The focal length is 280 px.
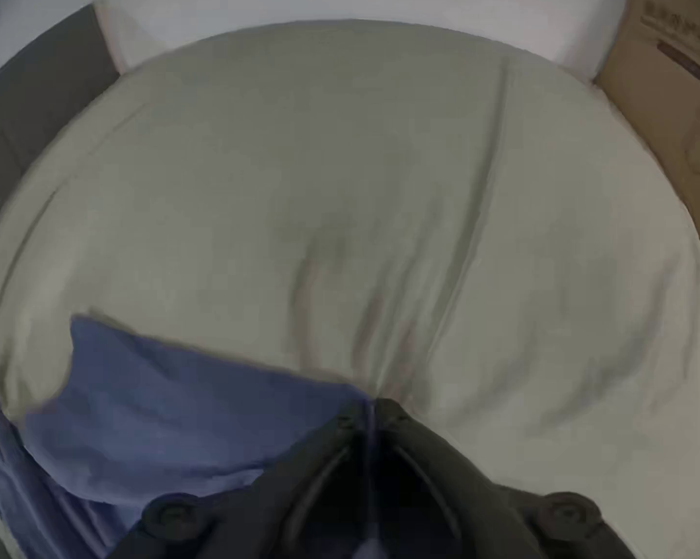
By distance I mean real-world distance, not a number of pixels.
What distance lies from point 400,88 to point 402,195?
0.166 meters

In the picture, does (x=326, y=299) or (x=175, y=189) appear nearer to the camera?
(x=326, y=299)

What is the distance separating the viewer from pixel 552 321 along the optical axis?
124 millimetres

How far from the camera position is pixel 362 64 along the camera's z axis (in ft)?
0.918

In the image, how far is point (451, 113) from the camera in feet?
0.712

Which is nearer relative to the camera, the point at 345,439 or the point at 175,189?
the point at 345,439

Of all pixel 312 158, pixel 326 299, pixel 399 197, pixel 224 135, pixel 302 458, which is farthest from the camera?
pixel 224 135

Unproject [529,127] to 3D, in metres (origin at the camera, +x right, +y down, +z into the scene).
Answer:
(0.179, -0.158, 0.214)

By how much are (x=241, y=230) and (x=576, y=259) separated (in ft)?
0.702

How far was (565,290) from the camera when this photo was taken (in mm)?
130

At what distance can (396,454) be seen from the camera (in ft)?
0.240

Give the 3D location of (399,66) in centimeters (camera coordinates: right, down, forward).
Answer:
(5.7, -26.9, 27.8)

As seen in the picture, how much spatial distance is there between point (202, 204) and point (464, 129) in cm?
21.6

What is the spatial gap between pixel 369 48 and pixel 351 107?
0.217m

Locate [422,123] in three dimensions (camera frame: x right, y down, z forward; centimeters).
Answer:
(6.0, -13.3, 20.6)

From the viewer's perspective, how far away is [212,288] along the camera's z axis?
0.142 metres

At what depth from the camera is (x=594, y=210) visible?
0.161 meters

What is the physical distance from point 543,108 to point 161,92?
0.554m

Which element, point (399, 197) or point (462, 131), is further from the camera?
point (462, 131)

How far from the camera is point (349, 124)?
0.675 feet

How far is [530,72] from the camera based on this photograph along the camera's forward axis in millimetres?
320

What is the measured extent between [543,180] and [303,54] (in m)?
0.365

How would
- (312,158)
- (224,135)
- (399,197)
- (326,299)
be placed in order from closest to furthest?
(326,299), (399,197), (312,158), (224,135)
